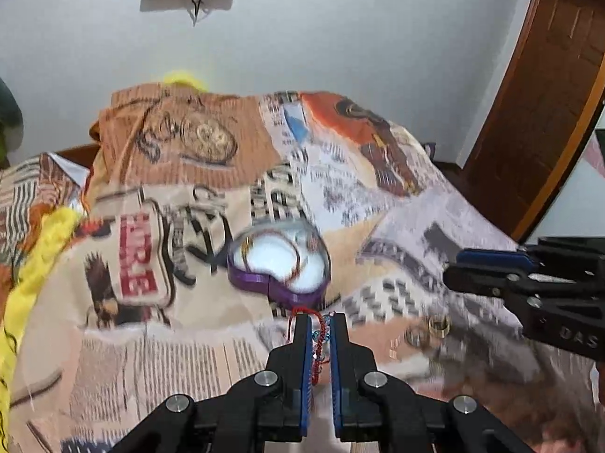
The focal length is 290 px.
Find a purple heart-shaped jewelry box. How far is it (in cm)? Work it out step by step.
Position in the image: (278, 265)
Edges: (226, 263), (330, 263)
Apparent size = 330 - 226 = 104 px
Real size: about 9.9 cm
Depth = focal length * real size / apparent size = 290 * 9.9 / 104 = 27.6 cm
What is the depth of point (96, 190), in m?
0.405
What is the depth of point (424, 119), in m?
1.720
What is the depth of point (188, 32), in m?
0.876
